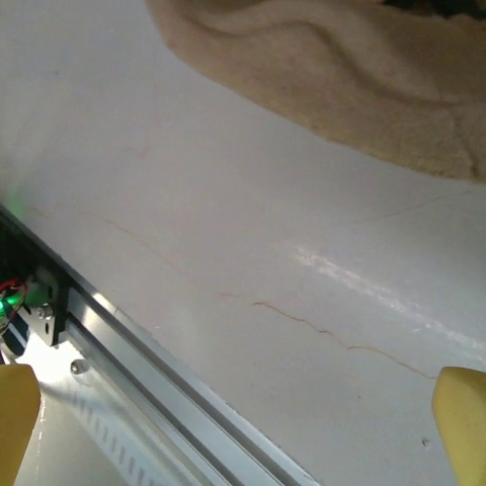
Which way is the metal rail seen at column 111, row 334 from the fingertips, left or right, and how far?
(a) 8.6 centimetres to the right (b) 8.6 centimetres to the left
b

gripper pushed 20 centimetres where it points... still short of the metal rail seen at column 111, row 334?
(a) No (b) Yes
a

